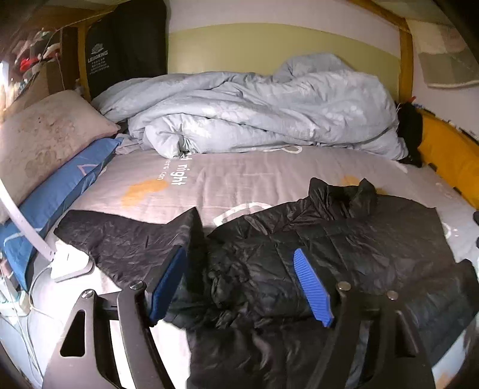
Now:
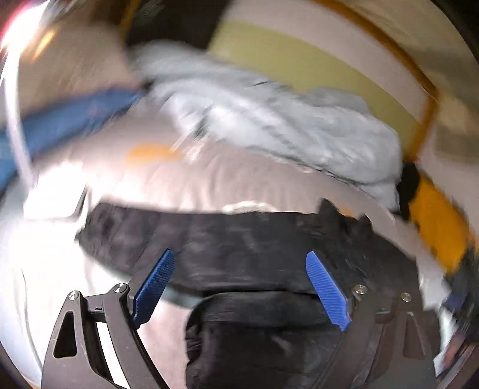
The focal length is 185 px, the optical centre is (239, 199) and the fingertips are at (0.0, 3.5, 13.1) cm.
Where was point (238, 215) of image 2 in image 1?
[228, 223]
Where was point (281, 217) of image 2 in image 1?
[268, 214]
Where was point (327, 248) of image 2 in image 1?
[325, 232]
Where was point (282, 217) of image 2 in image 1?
[269, 214]
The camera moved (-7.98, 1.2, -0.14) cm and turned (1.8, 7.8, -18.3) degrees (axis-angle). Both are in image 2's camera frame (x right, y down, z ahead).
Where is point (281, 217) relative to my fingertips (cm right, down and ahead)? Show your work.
In image 1: (268, 214)
Lens distortion: small
Corrected for the turn = (268, 214) rotated by (-1.8, -7.8, 18.3) degrees = (236, 224)
Shift in x = 236 - 281 = -45 px
Pixels from centre = 236 - 239 = -3 px
Depth = (focal length * move right - pixels from centre * move ahead) / shift = (185 * (-7.98) - (-3) * (-0.14)) / (-45) = (-1476.3 - 0.42) / (-45) = -1476.72 / (-45) = 32.8 cm
Right of the camera: about 7.7 cm
Down from the camera: about 3.3 cm
Offset = (right, down, depth) - fingertips = (7.7, 3.3, 32.8) - (0.0, 3.5, 13.1) = (7.7, -0.2, 19.7) cm
Between the fingers? no
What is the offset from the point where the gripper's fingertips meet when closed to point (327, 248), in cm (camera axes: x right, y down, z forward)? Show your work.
In image 1: (325, 232)
Lens distortion: too large to triangulate
Depth by eye: about 29.4 cm
Right of the camera: about 15.7 cm
Down from the camera: about 8.8 cm
Offset = (right, down, depth) - fingertips = (15.7, 8.8, 29.4) - (0.0, 3.5, 13.1) = (15.7, 5.3, 16.3) cm
Between the fingers? no
